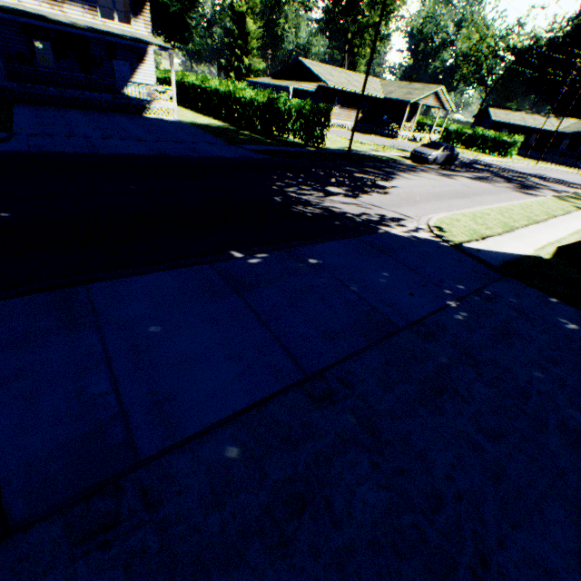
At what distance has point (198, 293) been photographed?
197 inches

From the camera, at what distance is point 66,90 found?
19266mm

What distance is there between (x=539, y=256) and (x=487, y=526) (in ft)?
30.6

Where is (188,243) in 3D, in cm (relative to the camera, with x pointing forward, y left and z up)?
(648, 228, 104)

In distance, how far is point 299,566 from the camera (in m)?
2.36

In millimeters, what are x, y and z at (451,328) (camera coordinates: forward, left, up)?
(5387, -2988, -699)

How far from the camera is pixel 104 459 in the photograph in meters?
2.76

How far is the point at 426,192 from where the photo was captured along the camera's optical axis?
14.7m

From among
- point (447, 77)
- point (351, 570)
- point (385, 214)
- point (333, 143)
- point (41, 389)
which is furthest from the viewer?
point (447, 77)

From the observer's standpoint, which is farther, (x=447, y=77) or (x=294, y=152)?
(x=447, y=77)

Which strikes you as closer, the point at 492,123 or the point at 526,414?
the point at 526,414

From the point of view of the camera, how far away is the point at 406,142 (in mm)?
39125

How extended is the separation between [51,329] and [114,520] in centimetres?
269

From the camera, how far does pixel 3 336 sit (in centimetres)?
369

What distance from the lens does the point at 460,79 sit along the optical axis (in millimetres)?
79438

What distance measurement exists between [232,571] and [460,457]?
264cm

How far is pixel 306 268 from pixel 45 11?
29.1 metres

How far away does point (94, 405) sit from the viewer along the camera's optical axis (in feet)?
10.3

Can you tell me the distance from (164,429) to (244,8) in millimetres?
70147

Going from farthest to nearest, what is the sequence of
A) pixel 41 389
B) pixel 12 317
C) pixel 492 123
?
1. pixel 492 123
2. pixel 12 317
3. pixel 41 389

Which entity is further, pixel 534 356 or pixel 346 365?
pixel 534 356

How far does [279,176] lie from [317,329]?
391 inches

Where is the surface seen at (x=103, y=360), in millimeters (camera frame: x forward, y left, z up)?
(3602, 2324, -872)
